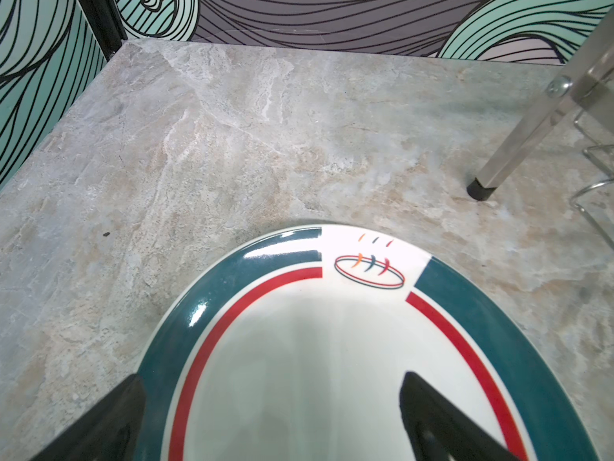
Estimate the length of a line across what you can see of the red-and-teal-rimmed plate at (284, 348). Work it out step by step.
Real span ≈ 18.5 cm
Edges: (150, 342), (529, 342)
Span in the image = 529 − 150 = 379 px
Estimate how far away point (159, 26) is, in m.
0.37
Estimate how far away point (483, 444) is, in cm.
6.2
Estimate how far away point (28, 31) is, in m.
0.27
